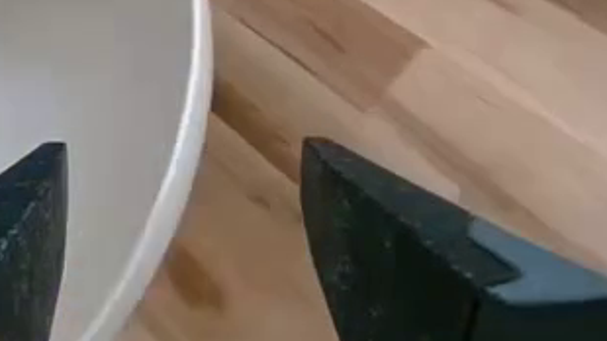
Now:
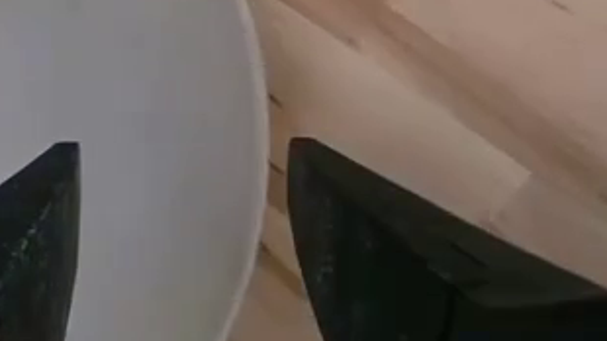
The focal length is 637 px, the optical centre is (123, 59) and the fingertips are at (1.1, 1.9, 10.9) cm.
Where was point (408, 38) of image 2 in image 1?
[397, 113]
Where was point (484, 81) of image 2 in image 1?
[440, 139]
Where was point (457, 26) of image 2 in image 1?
[426, 109]
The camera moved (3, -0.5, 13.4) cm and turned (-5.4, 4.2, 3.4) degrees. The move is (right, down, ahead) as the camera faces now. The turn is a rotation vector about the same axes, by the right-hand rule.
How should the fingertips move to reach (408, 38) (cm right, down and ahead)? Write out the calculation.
Match in image 1: (397, 113)
Lens distortion: small
Corrected for the turn = (397, 113) rotated by (5.4, -4.2, -3.4) degrees = (344, 38)
Shift in x = 344 - 408 = -64 px
Pixels from centre = 344 - 123 = 221 px
Depth = (focal length * move right - pixels from centre * move ahead) / shift = (637 * 3 - 221 * 13.4) / (-64) = (1911 - 2961.4) / (-64) = -1050.4 / (-64) = 16.4 cm
Right of the camera = (x - centre x) * depth / focal length = (408 - 123) * 16.4 / 637 = 7.3 cm
Down from the camera = (y - centre y) * depth / focal length = (38 - 59) * 16.4 / 637 = -0.5 cm
Offset = (right, down, depth) - fingertips = (7.3, -0.5, 16.4) - (1.1, 1.9, 10.9) = (6.2, -2.4, 5.5) cm
Is that point where the fingertips would close? no
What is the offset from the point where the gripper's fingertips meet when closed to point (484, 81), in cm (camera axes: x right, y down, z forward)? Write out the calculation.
Match in image 1: (440, 139)
Lens distortion: small
Corrected for the turn = (440, 139) rotated by (5.4, -4.2, -3.4) degrees = (384, 60)
Shift in x = 384 - 484 = -100 px
Pixels from centre = 384 - 123 = 261 px
Depth = (focal length * move right - pixels from centre * move ahead) / shift = (637 * 3 - 261 * 13.4) / (-100) = (1911 - 3497.4) / (-100) = -1586.4 / (-100) = 15.9 cm
Right of the camera = (x - centre x) * depth / focal length = (484 - 123) * 15.9 / 637 = 9.0 cm
Down from the camera = (y - centre y) * depth / focal length = (81 - 59) * 15.9 / 637 = 0.5 cm
Offset = (right, down, depth) - fingertips = (9.0, 0.5, 15.9) - (1.1, 1.9, 10.9) = (7.9, -1.4, 5.0) cm
Is that point where the fingertips would close? no
